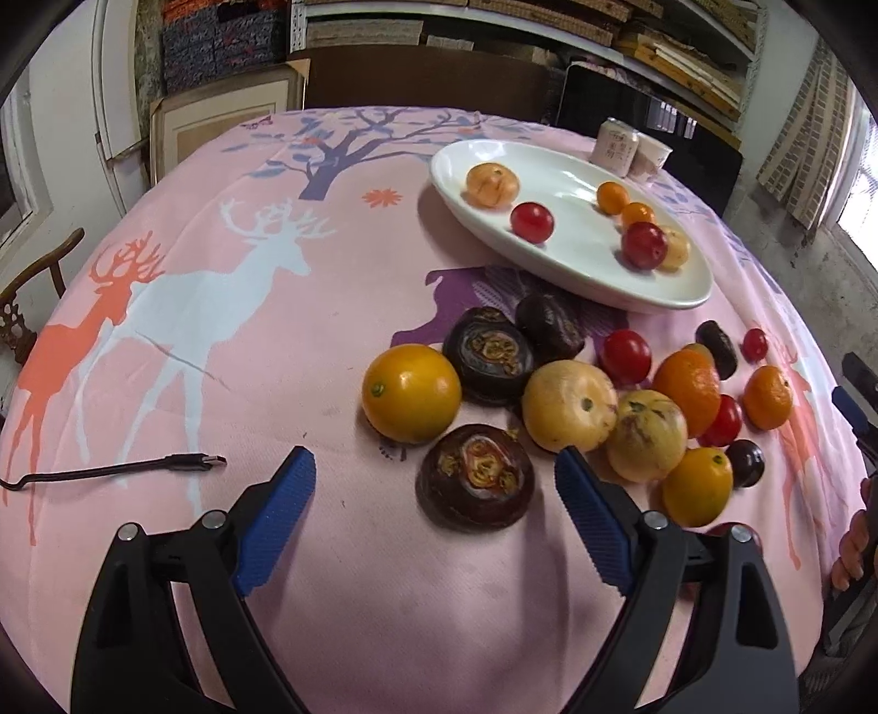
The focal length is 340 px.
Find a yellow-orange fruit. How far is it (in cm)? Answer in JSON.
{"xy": [412, 392], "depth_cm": 11.3}
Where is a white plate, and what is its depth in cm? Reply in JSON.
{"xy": [604, 297], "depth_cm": 17.4}
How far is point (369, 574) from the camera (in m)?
0.10
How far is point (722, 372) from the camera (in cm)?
16.1
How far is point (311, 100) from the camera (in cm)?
82.1
